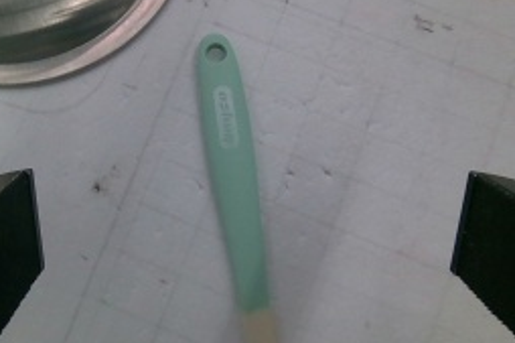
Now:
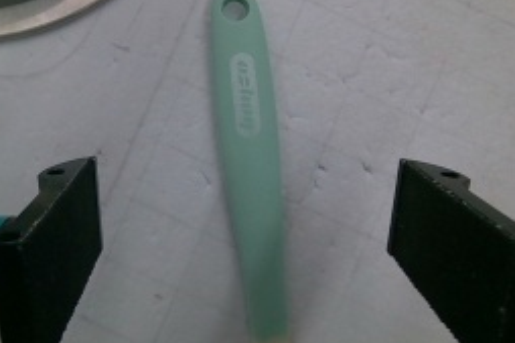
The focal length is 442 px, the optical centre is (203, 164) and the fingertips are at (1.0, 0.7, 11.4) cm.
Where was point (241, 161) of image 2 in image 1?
[224, 169]
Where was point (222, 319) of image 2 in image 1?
[216, 299]
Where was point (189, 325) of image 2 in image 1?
[189, 305]
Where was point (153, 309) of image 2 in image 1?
[159, 292]
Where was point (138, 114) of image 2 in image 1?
[144, 137]
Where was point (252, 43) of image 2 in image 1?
[229, 78]
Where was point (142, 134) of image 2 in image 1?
[148, 152]
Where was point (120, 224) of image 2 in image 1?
[132, 223]
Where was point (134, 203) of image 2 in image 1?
[143, 206]
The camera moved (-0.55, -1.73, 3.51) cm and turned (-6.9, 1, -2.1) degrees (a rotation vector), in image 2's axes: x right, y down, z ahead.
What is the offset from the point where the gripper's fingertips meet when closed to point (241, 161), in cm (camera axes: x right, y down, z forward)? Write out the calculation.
Same point in image 1: (224, 169)
Lens distortion: small
Without the rotation = (224, 169) rotated by (6.9, -1, 2.1) degrees = (217, 116)
Parallax in y = 116 - 161 = -45 px
Pixels from centre = 116 - 164 = -48 px
Depth = (focal length * move down - pixels from centre * move ahead) / parallax = (442 * (-1.73) - (-48) * 3.51) / (-45) = (-764.66 - (-168.48)) / (-45) = -596.18 / (-45) = 13.2 cm
Right of the camera = (x - centre x) * depth / focal length = (241 - 203) * 13.2 / 442 = 1.1 cm
Down from the camera = (y - centre y) * depth / focal length = (161 - 164) * 13.2 / 442 = -0.1 cm
Offset = (right, down, depth) - fingertips = (1.1, -0.1, 13.2) - (1.0, 0.7, 11.4) = (0.1, -0.8, 1.8) cm
Between the fingers? no
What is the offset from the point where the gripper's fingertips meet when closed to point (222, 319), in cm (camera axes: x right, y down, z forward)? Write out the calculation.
Same point in image 1: (216, 299)
Lens distortion: small
Without the rotation = (216, 299) rotated by (6.9, -1, 2.1) degrees = (204, 243)
Parallax in y = 243 - 319 = -76 px
Pixels from centre = 243 - 164 = 79 px
Depth = (focal length * move down - pixels from centre * move ahead) / parallax = (442 * (-1.73) - 79 * 3.51) / (-76) = (-764.66 - 277.29) / (-76) = -1041.95 / (-76) = 13.7 cm
Right of the camera = (x - centre x) * depth / focal length = (222 - 203) * 13.7 / 442 = 0.6 cm
Down from the camera = (y - centre y) * depth / focal length = (319 - 164) * 13.7 / 442 = 4.8 cm
Offset = (right, down, depth) - fingertips = (0.6, 4.8, 13.7) - (1.0, 0.7, 11.4) = (-0.4, 4.1, 2.3) cm
Between the fingers? no
